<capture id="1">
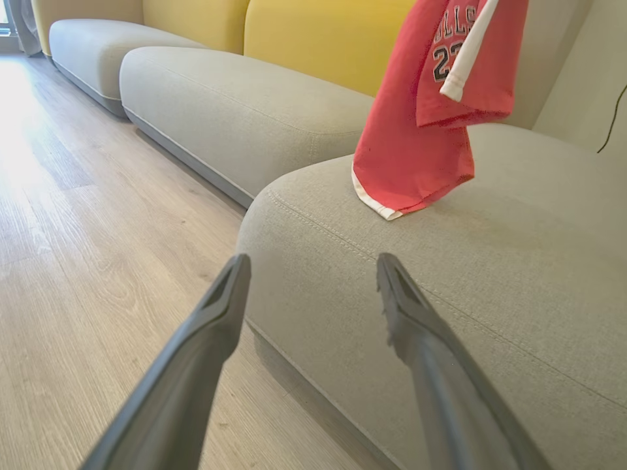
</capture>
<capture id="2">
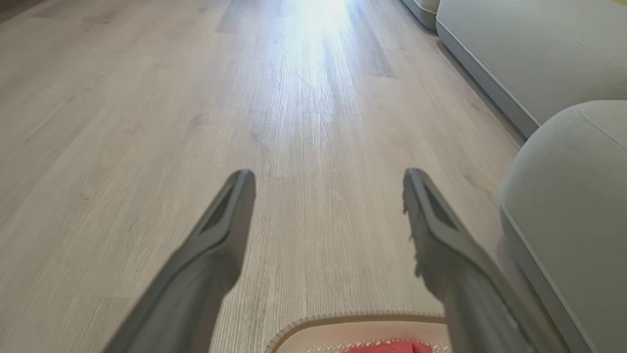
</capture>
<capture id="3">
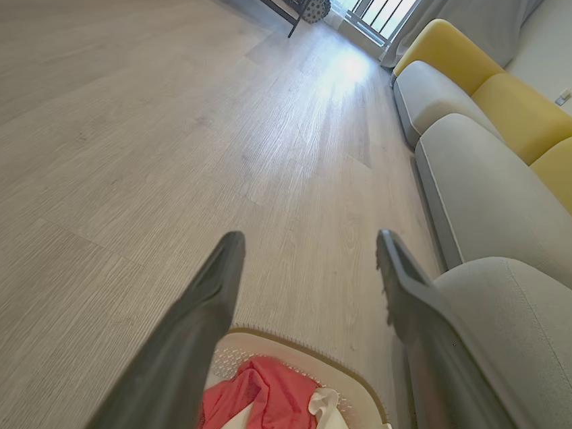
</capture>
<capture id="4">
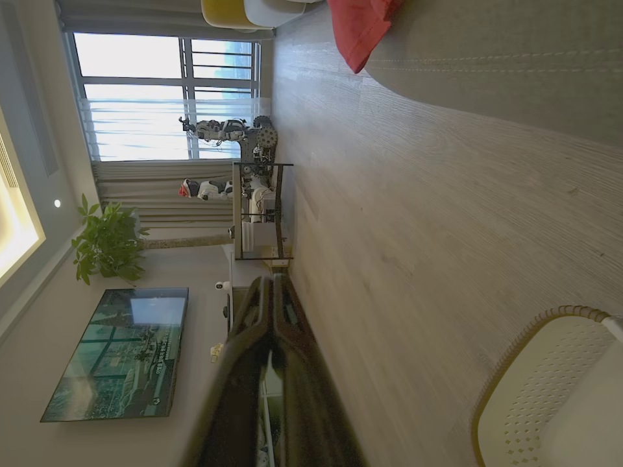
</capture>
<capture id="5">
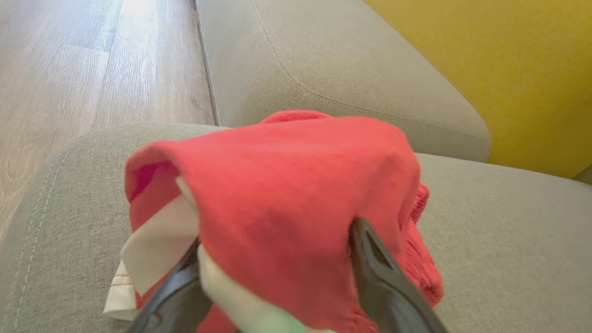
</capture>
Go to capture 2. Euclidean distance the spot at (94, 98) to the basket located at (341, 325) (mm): 989
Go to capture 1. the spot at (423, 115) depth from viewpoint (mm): 336
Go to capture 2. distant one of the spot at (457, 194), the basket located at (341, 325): spot at (457, 194)
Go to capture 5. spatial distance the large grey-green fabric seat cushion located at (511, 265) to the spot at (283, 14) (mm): 660
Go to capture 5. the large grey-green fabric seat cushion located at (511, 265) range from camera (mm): 302
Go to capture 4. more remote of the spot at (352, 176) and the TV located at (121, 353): TV located at (121, 353)
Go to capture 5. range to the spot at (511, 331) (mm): 235
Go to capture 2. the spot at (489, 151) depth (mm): 1038
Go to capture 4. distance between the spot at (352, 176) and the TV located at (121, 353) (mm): 2082
